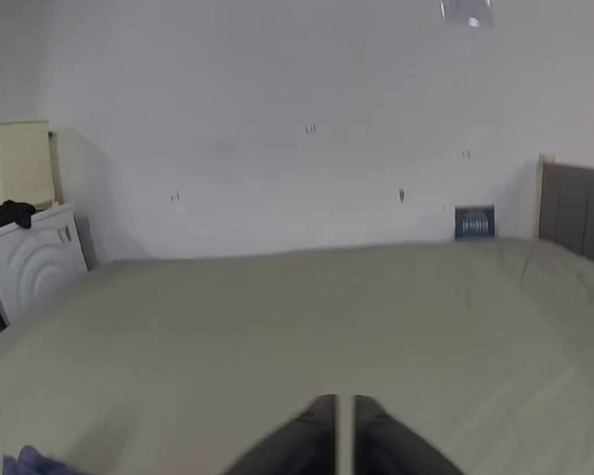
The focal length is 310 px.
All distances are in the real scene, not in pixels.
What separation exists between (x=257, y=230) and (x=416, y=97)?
0.828 m

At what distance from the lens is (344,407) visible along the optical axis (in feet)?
1.286

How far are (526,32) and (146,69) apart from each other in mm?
1656

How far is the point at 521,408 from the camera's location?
0.302m

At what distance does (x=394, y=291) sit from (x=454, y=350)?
270 millimetres

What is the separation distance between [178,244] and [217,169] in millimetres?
396

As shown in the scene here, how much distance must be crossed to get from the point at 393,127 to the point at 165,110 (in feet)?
3.188

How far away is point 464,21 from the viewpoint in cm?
91.0

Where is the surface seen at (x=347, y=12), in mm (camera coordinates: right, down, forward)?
(156, -891, 1002)

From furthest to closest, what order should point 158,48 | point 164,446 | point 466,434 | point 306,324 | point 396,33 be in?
1. point 158,48
2. point 396,33
3. point 306,324
4. point 164,446
5. point 466,434

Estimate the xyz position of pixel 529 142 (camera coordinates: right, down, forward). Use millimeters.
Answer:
(927, -419, 974)

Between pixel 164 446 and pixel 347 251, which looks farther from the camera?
pixel 347 251

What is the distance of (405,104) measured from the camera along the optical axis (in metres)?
1.055

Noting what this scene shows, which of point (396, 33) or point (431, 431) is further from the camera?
point (396, 33)

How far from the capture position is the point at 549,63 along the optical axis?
0.860 m

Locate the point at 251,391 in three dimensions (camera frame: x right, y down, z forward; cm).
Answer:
(-8.0, 24.4, 45.2)

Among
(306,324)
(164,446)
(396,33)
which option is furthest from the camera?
(396,33)

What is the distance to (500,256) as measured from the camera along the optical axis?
0.827m

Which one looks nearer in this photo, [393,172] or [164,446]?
[164,446]

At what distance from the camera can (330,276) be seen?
878mm

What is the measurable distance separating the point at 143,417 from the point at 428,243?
3.551 feet

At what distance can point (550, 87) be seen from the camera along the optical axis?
888 mm

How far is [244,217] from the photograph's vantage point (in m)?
1.287
